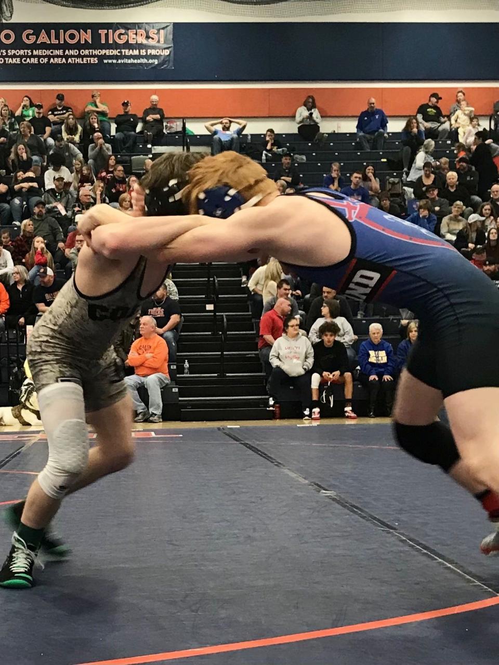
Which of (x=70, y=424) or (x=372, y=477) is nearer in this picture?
(x=70, y=424)

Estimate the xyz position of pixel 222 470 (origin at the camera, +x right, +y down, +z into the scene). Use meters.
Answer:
(-0.16, 0.83, 5.39)

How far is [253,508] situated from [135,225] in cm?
201

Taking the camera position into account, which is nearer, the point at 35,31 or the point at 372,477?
the point at 372,477

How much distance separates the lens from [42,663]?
227 centimetres

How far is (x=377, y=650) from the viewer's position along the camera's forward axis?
7.68 feet

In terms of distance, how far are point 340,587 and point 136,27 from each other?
17.5m

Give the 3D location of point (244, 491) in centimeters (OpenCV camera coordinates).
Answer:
(-3, 82, 464)

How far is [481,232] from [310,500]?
810cm

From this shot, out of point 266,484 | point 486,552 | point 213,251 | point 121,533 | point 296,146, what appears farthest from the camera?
point 296,146

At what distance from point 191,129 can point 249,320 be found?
8826 mm

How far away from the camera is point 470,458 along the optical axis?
2318 millimetres

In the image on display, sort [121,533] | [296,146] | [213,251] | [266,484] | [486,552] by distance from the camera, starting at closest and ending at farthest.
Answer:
1. [213,251]
2. [486,552]
3. [121,533]
4. [266,484]
5. [296,146]

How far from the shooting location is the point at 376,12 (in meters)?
19.4

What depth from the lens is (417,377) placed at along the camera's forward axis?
2.80 meters

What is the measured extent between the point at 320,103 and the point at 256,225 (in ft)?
57.8

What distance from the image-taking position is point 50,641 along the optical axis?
96.0 inches

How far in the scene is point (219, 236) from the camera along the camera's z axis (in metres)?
2.39

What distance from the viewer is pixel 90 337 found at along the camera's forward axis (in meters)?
3.08

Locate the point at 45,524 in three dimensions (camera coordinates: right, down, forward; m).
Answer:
(-0.70, 0.67, 3.10)

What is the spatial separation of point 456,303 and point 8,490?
3096 mm

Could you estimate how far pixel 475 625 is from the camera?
254 cm

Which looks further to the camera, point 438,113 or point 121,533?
point 438,113
